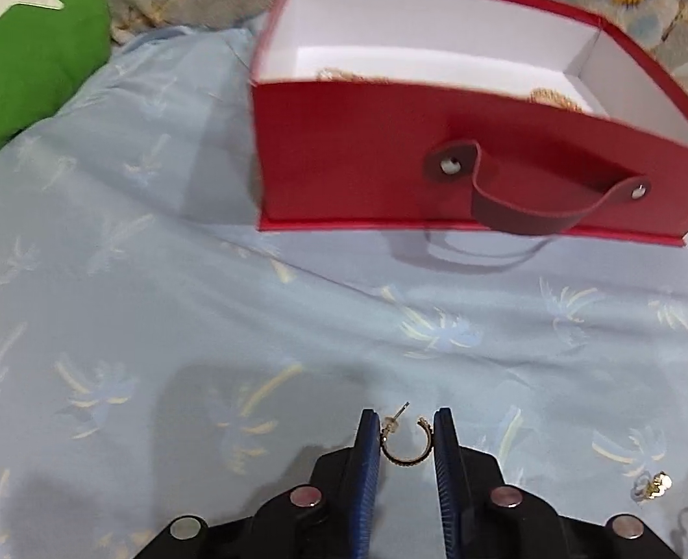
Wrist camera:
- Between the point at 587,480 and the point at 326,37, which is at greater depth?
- the point at 326,37
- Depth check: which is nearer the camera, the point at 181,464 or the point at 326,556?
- the point at 326,556
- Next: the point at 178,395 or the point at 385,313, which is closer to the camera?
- the point at 178,395
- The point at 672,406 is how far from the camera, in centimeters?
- approximately 15.8 cm
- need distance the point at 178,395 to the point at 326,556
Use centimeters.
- approximately 12.2 cm
